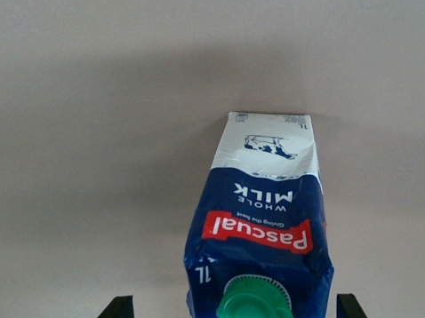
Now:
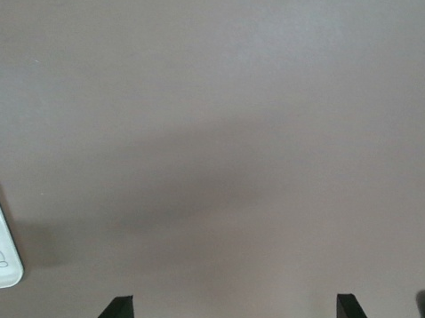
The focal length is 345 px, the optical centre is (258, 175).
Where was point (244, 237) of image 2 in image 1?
hidden
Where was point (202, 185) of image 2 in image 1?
[160, 120]
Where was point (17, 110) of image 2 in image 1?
out of view
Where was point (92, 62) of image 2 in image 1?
out of view
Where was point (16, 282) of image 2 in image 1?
out of view
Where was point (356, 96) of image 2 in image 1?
out of view
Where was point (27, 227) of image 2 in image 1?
out of view
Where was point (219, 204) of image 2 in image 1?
[188, 160]
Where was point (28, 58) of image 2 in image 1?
out of view
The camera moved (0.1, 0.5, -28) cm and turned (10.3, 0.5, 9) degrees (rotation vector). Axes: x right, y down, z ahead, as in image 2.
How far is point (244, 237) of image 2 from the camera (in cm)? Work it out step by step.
In image 1: hidden, so can't triangulate
Depth by eye ~ 63.5 cm
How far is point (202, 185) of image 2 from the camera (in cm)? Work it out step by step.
In image 1: (160, 120)
Lens distortion: small
Without the rotation = (160, 120) rotated by (-10.3, -0.5, -9) degrees = (155, 198)
Parallax in x = 155 - 202 = -47 px
Pixels from centre = 155 - 258 = -103 px
Depth = (focal length * move right - pixels from centre * move ahead) / parallax = (345 * 0.1 - (-103) * (-28)) / (-47) = (34.5 - 2884) / (-47) = -2849.5 / (-47) = 60.6 cm
